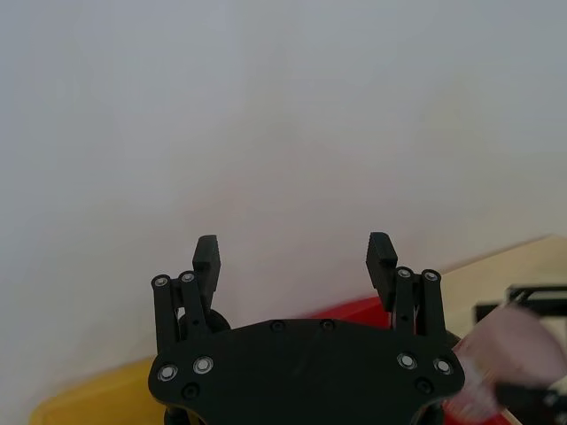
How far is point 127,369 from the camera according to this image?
1.077ft

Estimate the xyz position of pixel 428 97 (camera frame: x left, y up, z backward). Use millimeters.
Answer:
(-125, 99, -297)

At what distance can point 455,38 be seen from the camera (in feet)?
0.90

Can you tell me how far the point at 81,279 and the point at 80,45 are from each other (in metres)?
0.17

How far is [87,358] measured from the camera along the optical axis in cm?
30.6

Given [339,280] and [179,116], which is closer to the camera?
[179,116]

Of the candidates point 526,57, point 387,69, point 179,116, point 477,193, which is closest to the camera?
point 179,116

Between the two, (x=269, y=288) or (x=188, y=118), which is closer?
(x=188, y=118)

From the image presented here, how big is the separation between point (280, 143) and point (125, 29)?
12.1cm

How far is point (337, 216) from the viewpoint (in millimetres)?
322

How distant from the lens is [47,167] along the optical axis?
0.21m

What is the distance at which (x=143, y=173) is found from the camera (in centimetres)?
23.9

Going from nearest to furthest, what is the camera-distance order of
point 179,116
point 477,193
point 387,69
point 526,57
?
point 179,116 → point 387,69 → point 526,57 → point 477,193

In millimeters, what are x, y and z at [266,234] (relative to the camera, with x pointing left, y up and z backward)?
(14, -18, -302)

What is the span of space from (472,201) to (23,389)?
0.48m

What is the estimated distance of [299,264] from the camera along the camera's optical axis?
336mm

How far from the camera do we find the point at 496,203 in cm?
43.1

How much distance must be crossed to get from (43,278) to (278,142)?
19.7cm

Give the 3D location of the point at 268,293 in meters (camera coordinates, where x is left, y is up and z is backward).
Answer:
(0.014, -0.079, -0.346)

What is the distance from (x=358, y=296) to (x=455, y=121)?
21.3 cm

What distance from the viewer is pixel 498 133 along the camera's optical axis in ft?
1.18

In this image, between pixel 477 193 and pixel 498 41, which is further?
pixel 477 193

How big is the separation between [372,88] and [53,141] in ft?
0.73
